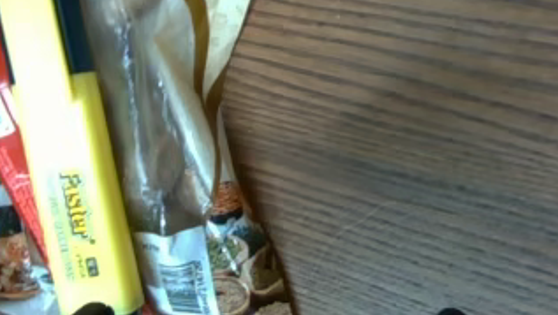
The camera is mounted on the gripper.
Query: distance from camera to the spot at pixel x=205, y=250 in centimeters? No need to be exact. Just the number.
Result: 19
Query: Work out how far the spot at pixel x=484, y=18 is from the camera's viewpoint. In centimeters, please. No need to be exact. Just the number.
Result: 16
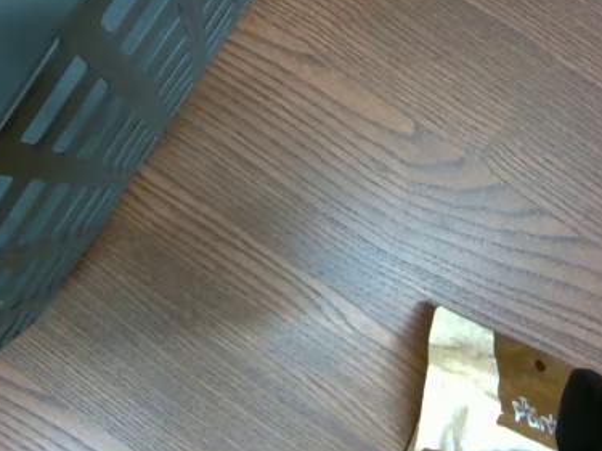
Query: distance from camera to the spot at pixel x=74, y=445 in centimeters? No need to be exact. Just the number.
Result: 33
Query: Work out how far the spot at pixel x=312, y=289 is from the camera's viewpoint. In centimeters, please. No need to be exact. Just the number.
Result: 35
